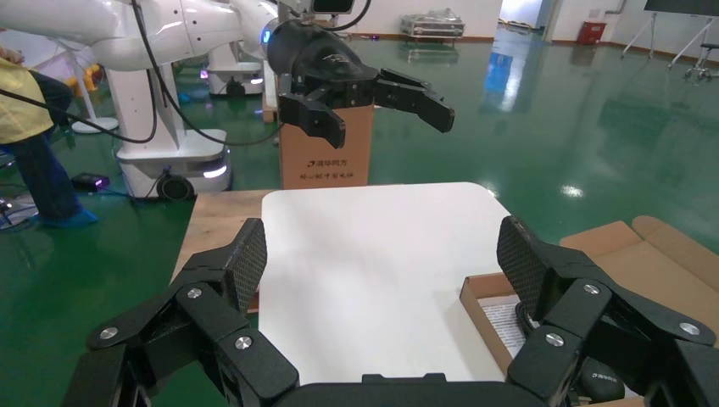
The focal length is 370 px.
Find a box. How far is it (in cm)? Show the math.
Position in the image: (318, 165)
Edge pixels: (280, 149), (371, 145)
Size in pixels = √((371 - 280)² + (149 - 145)²) = 91 px
Actual size ≈ 43.2 cm
Distance from the camera = focal length · actual size / size in pixels = 370 · 43.2 / 91 = 175.6 cm
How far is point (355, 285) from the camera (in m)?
0.668
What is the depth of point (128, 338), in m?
0.086
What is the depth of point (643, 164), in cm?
304.7
